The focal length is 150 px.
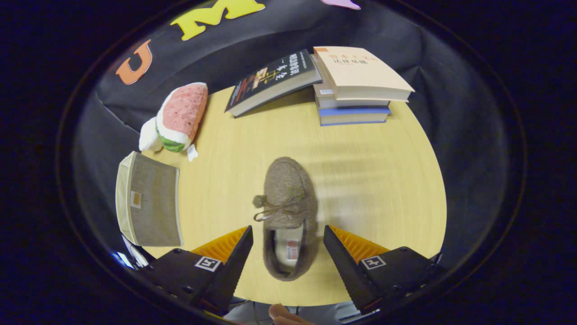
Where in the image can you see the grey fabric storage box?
[148,205]

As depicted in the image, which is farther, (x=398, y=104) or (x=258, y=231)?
(x=398, y=104)

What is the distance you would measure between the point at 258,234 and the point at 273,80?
38.4 cm

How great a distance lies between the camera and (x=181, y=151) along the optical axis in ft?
1.247

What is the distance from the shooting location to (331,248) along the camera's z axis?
11.5cm

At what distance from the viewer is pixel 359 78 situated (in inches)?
8.00

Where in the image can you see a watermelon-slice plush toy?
(178, 117)

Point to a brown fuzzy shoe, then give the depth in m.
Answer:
[288, 212], 0.195 m

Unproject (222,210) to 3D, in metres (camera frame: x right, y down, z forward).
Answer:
(-0.157, 0.115, 0.284)

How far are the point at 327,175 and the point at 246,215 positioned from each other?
187mm

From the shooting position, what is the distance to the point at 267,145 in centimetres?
32.5

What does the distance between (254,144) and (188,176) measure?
0.752 feet

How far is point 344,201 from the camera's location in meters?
0.248

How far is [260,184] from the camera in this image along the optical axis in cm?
29.2

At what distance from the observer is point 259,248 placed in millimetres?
238

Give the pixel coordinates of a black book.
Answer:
(270, 81)

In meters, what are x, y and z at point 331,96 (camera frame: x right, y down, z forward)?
(0.076, -0.155, 0.249)

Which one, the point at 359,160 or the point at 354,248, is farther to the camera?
the point at 359,160

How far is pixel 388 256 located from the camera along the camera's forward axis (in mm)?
61

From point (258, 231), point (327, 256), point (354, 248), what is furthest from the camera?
point (258, 231)

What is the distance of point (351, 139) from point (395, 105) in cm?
21.7

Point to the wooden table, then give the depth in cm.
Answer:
(369, 180), 25.2 cm
